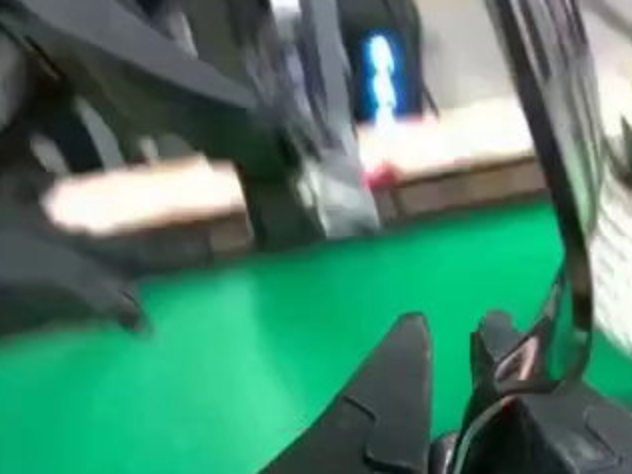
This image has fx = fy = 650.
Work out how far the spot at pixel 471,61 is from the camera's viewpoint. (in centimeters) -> Depth: 255.0 cm.
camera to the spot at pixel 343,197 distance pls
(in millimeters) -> 572 mm or so.
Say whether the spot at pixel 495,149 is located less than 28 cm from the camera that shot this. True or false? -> False.
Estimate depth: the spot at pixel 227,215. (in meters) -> Roughly 0.581 m.
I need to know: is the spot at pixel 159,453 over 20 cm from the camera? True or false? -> True.
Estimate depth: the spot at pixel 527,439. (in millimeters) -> Roughly 67 mm from the viewpoint.
